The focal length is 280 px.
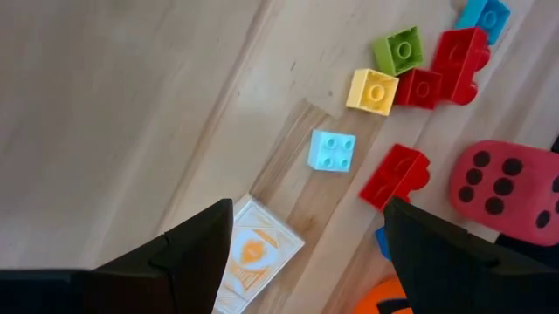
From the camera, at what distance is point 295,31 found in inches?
8.70

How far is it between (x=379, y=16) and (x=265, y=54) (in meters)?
0.106

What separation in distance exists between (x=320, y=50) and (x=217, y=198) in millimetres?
148

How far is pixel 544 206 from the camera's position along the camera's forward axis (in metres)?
0.235

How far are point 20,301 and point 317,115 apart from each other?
22.3cm

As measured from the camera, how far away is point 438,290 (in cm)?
7.2

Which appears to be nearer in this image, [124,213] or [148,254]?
[148,254]

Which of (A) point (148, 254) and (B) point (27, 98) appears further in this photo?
(B) point (27, 98)

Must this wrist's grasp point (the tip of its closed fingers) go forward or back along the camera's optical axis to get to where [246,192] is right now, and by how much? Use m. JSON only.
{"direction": "forward", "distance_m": 0.131}

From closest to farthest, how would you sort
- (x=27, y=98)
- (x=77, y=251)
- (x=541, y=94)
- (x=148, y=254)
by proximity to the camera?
1. (x=148, y=254)
2. (x=27, y=98)
3. (x=77, y=251)
4. (x=541, y=94)

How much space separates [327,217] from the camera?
0.886 feet

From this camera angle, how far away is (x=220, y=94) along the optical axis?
0.708ft

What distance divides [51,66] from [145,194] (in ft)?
0.342

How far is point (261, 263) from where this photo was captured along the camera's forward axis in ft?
0.780

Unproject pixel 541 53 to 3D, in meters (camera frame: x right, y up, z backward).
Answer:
(0.278, 0.114, -0.301)

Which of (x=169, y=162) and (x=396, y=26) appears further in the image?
(x=396, y=26)

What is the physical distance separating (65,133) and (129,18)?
90 mm

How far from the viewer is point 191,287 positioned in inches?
2.79

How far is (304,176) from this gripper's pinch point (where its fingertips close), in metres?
0.144

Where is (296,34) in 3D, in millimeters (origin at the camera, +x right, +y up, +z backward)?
(12, 99, -222)

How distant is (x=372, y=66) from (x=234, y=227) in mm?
180

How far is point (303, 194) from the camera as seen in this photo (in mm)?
257

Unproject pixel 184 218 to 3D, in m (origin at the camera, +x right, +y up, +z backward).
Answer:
(-0.079, -0.048, -0.230)

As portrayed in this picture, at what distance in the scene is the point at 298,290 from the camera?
0.920 feet

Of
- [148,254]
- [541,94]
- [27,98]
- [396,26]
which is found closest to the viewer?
[148,254]

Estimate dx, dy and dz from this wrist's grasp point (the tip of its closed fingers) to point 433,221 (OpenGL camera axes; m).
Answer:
(0.035, 0.001, 0.027)

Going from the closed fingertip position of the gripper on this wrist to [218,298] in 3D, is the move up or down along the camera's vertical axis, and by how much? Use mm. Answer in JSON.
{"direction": "down", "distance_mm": 97}
